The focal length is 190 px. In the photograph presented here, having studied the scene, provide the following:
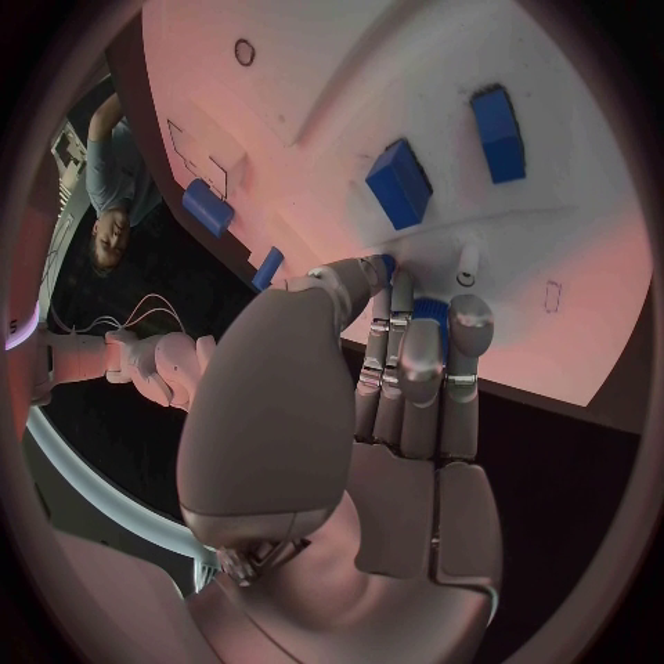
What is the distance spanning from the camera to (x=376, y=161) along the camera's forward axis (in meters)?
0.062

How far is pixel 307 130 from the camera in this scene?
76 mm

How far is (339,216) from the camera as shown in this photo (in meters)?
0.114

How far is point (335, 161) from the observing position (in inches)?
3.14

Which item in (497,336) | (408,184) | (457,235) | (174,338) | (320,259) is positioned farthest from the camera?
(174,338)

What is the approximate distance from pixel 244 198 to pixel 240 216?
42 millimetres

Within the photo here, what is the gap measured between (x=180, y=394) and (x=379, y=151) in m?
0.373

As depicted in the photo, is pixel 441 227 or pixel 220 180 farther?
pixel 220 180

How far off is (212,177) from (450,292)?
206mm

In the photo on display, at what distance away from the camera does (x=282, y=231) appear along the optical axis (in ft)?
0.532

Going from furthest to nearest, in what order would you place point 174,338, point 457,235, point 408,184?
1. point 174,338
2. point 457,235
3. point 408,184

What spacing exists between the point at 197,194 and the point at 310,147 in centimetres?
16.5

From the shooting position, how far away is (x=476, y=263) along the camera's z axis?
7.5cm

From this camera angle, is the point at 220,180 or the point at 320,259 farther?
the point at 320,259

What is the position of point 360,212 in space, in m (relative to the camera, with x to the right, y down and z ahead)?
(0.015, -0.057, 0.102)

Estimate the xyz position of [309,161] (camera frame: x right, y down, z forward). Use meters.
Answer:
(-0.015, -0.081, 0.093)

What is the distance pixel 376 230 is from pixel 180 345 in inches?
12.88

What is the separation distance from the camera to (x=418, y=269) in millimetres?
118

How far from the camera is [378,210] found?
94mm

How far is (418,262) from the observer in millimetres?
113

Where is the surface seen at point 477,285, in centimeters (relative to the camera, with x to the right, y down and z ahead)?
(8.8, -2.3, 9.5)

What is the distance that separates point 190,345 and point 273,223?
23.9 centimetres

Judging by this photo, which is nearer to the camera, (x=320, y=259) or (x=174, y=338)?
(x=320, y=259)
